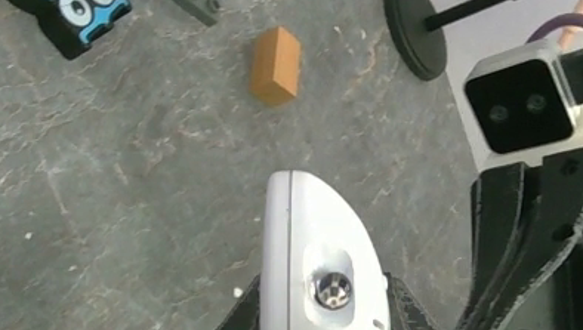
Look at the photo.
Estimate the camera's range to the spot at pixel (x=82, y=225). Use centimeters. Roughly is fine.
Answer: about 32 centimetres
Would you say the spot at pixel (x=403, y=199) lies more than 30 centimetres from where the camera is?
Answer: yes
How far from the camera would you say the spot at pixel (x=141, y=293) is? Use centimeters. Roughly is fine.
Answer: about 34 centimetres
